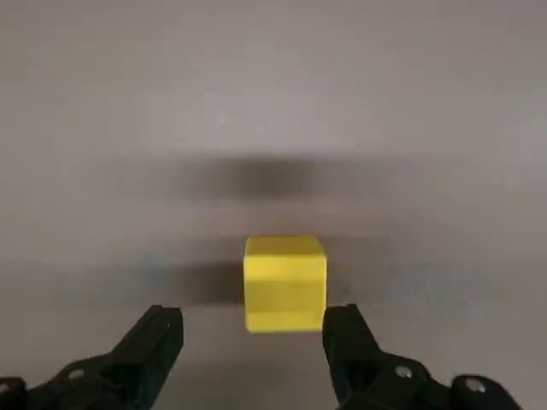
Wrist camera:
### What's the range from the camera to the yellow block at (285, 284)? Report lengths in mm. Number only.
198

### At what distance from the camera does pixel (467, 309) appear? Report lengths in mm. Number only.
259

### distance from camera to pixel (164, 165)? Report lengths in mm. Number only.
232

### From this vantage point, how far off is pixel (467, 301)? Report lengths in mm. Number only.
258

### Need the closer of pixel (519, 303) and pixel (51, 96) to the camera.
pixel (51, 96)

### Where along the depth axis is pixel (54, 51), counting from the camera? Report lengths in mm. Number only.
217

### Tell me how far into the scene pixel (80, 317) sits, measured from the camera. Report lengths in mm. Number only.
248

